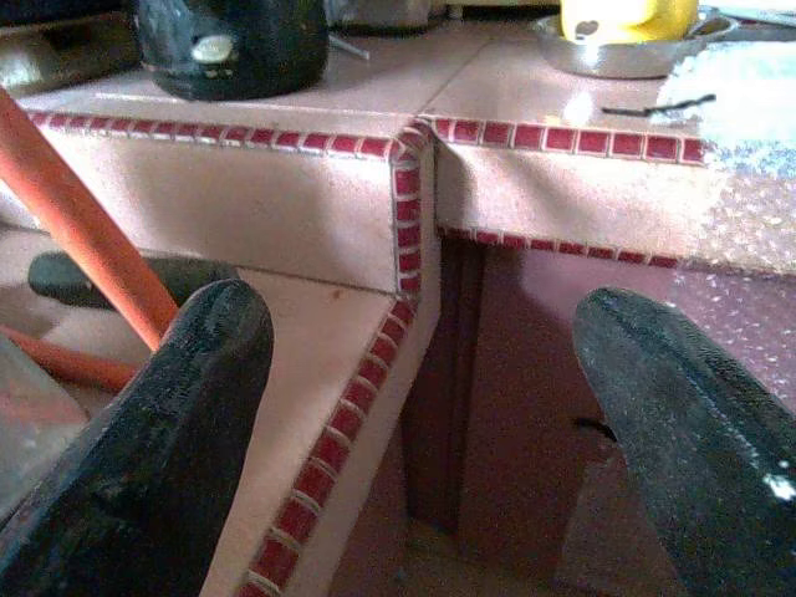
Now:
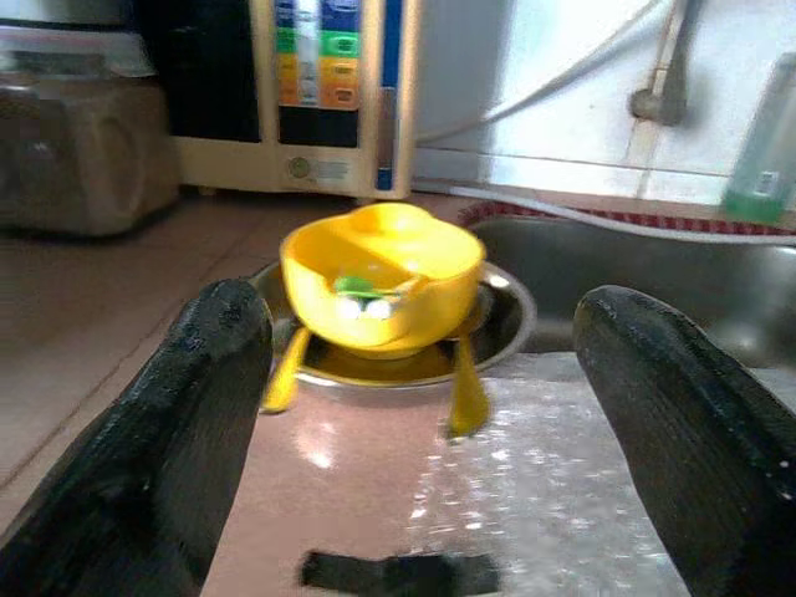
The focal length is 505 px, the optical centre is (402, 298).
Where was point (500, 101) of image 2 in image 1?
out of view
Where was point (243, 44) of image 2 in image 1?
out of view
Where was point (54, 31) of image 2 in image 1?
out of view
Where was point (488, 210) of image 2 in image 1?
hidden
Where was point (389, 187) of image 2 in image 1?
out of view
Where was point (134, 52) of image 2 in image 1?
out of view
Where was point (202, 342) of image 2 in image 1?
on the gripper
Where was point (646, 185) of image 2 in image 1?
out of view
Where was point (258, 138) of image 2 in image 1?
out of view
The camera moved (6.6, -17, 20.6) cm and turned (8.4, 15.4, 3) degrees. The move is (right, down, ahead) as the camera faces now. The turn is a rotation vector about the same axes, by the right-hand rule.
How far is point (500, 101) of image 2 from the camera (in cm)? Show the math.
Same point in image 1: out of view, so can't triangulate
Estimated depth ≈ 56.6 cm
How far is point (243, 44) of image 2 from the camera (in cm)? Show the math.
Same point in image 1: out of view, so can't triangulate
Estimated depth ≈ 39.6 cm
